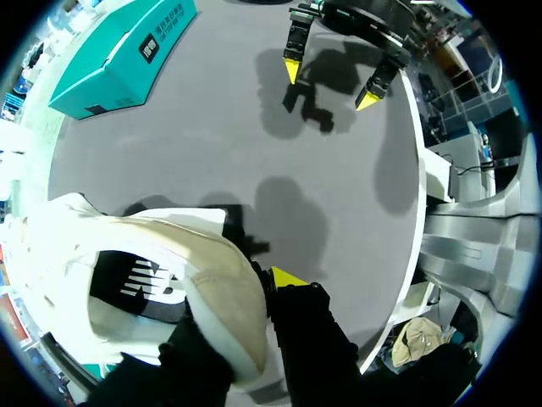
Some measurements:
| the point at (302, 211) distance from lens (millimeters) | 279 |
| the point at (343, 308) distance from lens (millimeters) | 283 |
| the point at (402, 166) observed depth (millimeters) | 292 |
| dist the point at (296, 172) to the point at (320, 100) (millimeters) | 150 |
